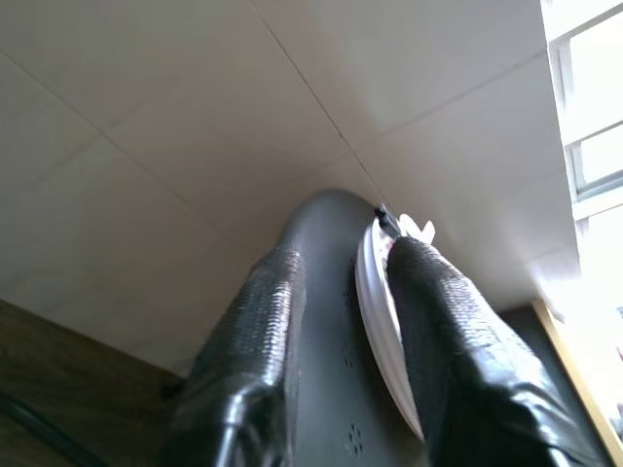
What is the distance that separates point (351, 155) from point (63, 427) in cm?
80.6

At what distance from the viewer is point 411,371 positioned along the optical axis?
0.080 m

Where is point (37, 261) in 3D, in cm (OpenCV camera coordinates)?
(-51.4, 5.8, 73.3)

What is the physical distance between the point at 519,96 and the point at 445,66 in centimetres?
11.0

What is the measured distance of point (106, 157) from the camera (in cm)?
52.4

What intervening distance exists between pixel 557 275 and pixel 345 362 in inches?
28.17

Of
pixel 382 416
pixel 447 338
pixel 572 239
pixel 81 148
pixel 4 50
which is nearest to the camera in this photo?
pixel 447 338

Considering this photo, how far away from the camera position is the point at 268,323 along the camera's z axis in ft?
0.208

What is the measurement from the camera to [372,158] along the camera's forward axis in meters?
0.536

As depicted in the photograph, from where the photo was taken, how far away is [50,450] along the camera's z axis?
2.524 ft

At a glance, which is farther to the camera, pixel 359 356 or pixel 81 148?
pixel 81 148

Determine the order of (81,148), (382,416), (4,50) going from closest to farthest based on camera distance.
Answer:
(382,416) → (4,50) → (81,148)

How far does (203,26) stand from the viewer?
39.7 centimetres

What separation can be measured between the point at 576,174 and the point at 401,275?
2.655ft

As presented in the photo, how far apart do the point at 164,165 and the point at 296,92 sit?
0.700 ft

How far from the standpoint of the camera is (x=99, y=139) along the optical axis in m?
0.501

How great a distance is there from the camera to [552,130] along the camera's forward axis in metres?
0.513

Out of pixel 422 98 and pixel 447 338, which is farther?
pixel 422 98

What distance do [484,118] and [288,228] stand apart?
1.073ft

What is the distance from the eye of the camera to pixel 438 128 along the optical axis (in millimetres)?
503

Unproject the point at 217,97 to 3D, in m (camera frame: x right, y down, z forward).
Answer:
(-0.109, -0.157, 0.459)

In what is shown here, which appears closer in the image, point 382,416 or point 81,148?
point 382,416

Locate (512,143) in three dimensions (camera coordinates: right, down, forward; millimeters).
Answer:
(276, -118, 524)
